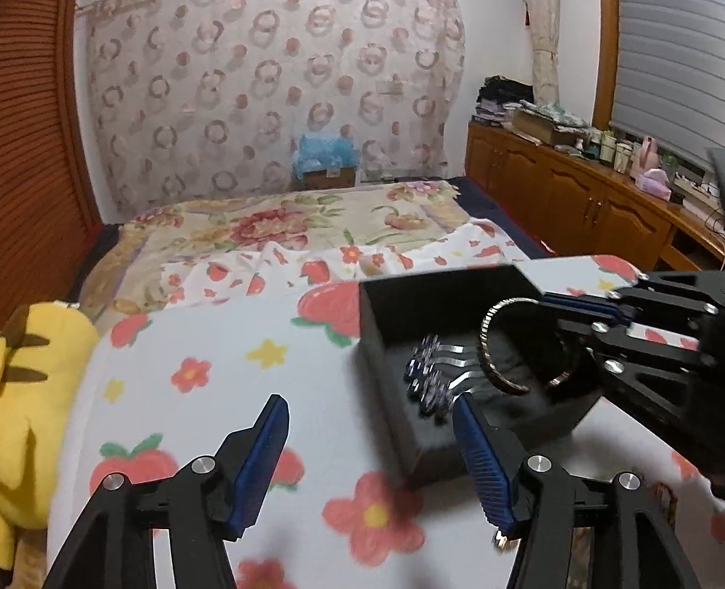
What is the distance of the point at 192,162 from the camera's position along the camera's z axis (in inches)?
65.88

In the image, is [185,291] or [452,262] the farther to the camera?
[452,262]

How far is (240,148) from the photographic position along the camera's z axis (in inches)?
68.09

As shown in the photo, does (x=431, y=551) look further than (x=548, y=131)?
No

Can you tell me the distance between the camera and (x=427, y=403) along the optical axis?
7.91 inches

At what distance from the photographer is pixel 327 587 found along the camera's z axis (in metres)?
0.116

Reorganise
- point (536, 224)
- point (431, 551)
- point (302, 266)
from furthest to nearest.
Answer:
point (536, 224), point (302, 266), point (431, 551)

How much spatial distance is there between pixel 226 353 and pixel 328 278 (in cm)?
53.4

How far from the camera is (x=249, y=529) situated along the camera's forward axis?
0.139 m

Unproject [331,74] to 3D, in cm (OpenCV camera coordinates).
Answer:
(-19.0, -130.2, 161.8)

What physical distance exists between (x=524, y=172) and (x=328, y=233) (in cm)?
124.9

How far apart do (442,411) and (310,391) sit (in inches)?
3.57

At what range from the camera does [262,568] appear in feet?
0.398

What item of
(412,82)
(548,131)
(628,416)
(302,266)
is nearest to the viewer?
(628,416)

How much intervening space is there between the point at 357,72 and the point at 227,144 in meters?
0.876

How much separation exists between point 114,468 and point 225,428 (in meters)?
0.095

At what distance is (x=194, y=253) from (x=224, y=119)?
3.762 ft

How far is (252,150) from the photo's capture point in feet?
5.775

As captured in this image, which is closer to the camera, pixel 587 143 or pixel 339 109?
pixel 587 143

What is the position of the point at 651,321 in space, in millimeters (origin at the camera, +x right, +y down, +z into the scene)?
(164, 12, 133)

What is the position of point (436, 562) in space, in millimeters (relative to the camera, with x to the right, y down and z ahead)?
(38, 139, 126)

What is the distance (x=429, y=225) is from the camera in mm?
1068

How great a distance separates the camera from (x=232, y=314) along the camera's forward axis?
282 mm
